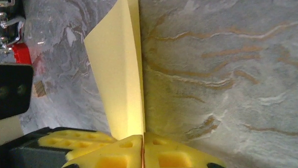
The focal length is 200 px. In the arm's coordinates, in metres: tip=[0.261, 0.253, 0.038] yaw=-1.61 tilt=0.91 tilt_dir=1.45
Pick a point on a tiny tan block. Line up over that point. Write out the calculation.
Tiny tan block: pixel (40, 89)
Spot straight below the gripper: (174, 124)
Error right in the image ≈ -0.312 m
Error up in the image ≈ -0.095 m, ignoring height (the point only appears above the landing spot because of the viewpoint)
Image right, in the arm's axes = (cos(yaw), sin(yaw)) = (cos(-1.61), sin(-1.61)) = (-0.039, -0.999)
Image up, in the arm's axes = (-sin(yaw), cos(yaw)) = (0.999, -0.039)
Move = error right × image right + error up × image up = -0.312 × (-0.039, -0.999) + (-0.095) × (0.999, -0.039) = (-0.083, 0.315) m
Target = tip + move = (0.261, 0.253) + (-0.083, 0.315) = (0.178, 0.568) m
Length of the move = √((-0.083)² + 0.315²) = 0.326 m
Lined up before the move (within 0.02 m)? 0.326 ≥ 0.02, so no
